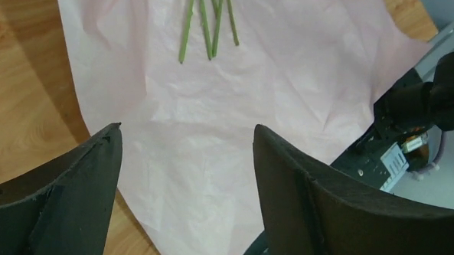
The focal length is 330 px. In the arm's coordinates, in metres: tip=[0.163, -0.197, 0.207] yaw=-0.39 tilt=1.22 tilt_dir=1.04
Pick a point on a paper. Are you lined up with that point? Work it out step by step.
Paper: at (324, 53)
Going straight down, the gripper lands at: (109, 163)
Offset right in the image ≈ 0.286 m
Offset up in the image ≈ 0.165 m
Image right, in the arm's axes = (cos(yaw), sin(yaw)) = (cos(-0.39), sin(-0.39)) = (0.925, -0.380)
Image up, in the arm's axes = (-sin(yaw), cos(yaw)) = (0.380, 0.925)
Move = offset right × image right + offset up × image up = 0.286 × (0.925, -0.380) + 0.165 × (0.380, 0.925) = (0.327, 0.044) m
New position = tip + move = (0.163, -0.197) + (0.327, 0.044) = (0.490, -0.153) m
Length of the move = √(0.327² + 0.044²) = 0.330 m
Lined up (within 0.02 m)? 0.330 ≥ 0.02, so no
